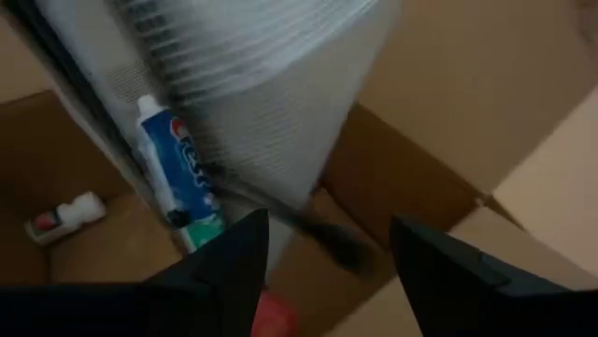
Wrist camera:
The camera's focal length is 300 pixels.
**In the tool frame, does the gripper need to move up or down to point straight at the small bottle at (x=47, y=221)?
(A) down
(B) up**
A

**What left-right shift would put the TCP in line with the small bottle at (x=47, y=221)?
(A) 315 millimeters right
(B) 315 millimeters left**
B

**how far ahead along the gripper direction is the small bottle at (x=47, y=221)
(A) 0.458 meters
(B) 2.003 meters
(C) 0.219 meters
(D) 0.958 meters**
C

